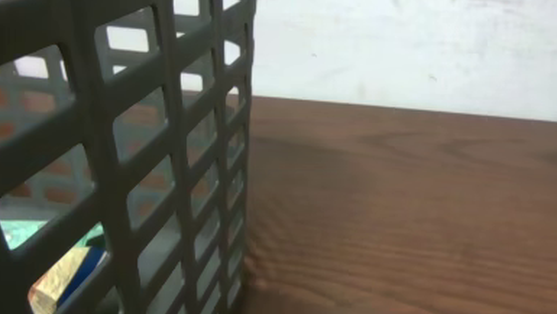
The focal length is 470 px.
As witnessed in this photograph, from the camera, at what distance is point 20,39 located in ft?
0.30

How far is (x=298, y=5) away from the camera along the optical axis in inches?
21.74

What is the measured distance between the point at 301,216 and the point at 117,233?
0.27 metres

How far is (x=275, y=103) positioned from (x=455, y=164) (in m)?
0.24

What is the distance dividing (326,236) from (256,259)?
5.8 centimetres

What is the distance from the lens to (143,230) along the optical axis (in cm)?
14.9

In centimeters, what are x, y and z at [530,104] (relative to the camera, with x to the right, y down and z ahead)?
(30.7, -6.5, 53.7)

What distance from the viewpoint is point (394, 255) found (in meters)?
0.35

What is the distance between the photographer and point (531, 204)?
39.4 cm

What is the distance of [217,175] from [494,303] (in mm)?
214

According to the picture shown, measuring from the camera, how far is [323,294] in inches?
12.63

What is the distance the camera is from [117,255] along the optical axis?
0.14 metres

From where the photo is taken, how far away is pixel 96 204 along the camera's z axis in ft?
0.40

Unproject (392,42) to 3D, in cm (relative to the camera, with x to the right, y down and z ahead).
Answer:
(13.5, -13.5, 54.5)

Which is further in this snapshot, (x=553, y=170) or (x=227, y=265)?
(x=553, y=170)

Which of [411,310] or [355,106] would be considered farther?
[355,106]

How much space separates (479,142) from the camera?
1.625 feet

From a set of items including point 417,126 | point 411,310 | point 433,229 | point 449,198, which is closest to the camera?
point 411,310

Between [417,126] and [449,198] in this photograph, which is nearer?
[449,198]

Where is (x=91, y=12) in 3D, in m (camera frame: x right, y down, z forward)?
(-0.040, -0.031, 0.110)

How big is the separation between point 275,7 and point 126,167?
46.3cm

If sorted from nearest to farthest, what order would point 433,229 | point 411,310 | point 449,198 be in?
1. point 411,310
2. point 433,229
3. point 449,198
